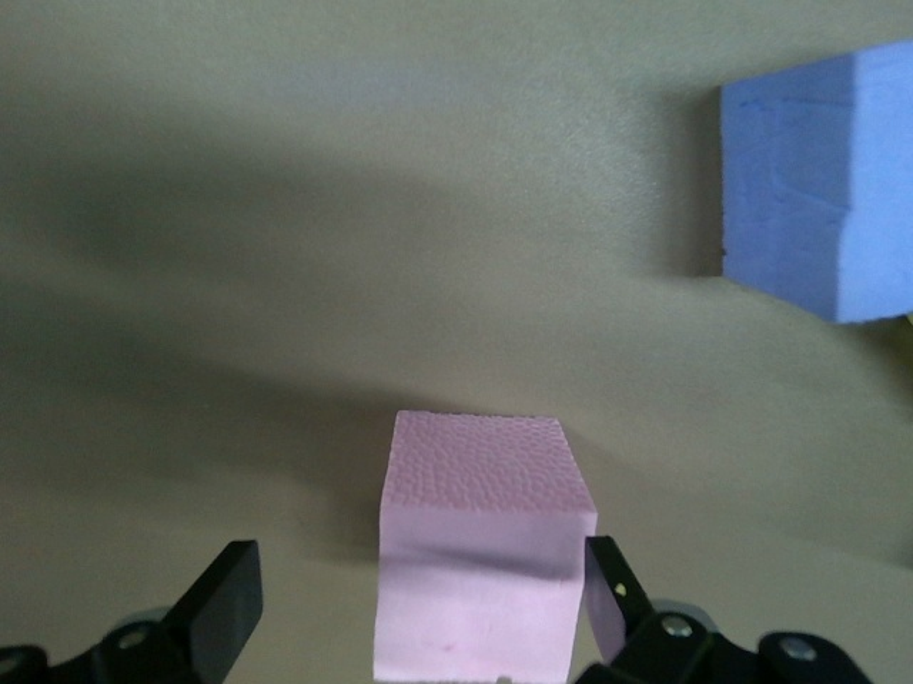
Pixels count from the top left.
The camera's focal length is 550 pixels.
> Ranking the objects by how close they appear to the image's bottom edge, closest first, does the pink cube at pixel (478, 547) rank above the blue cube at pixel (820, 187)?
Yes.
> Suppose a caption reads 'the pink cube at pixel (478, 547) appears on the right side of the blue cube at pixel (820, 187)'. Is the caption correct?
No.
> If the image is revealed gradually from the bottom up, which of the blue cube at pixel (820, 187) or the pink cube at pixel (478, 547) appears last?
The blue cube.
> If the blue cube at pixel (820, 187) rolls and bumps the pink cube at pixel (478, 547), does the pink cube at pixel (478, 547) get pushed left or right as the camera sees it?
Left.
